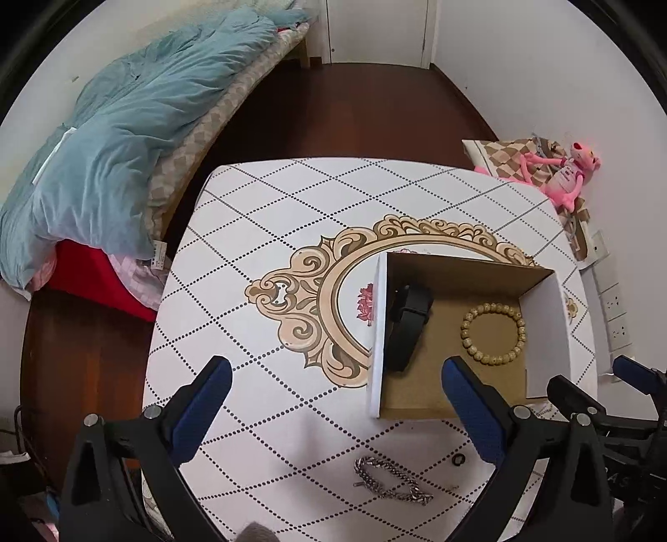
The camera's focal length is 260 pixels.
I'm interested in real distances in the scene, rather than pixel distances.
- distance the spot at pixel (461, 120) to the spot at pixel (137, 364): 1.970 m
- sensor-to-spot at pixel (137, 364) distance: 0.669 m
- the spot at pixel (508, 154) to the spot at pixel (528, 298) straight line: 0.731 m
